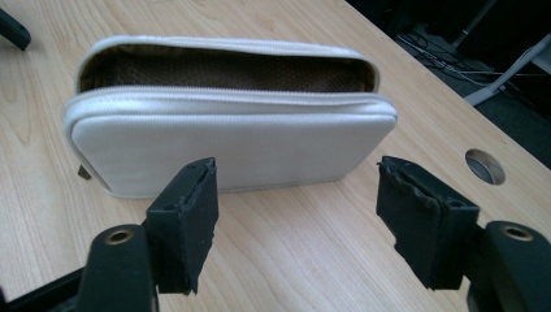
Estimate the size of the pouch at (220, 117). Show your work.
Physical size ≈ 19.2 cm
Endpoints: (63, 117), (395, 117)
Size in the image = 395 - 63 = 332 px
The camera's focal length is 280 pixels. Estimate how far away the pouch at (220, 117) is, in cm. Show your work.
Depth = focal length * physical size / size in the image = 280 * 19.2 / 332 = 16.2 cm
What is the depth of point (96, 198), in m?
0.209
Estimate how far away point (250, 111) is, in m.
0.154
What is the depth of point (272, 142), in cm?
17.8
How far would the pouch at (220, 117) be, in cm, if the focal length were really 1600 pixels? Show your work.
Depth = focal length * physical size / size in the image = 1600 * 19.2 / 332 = 92.5 cm
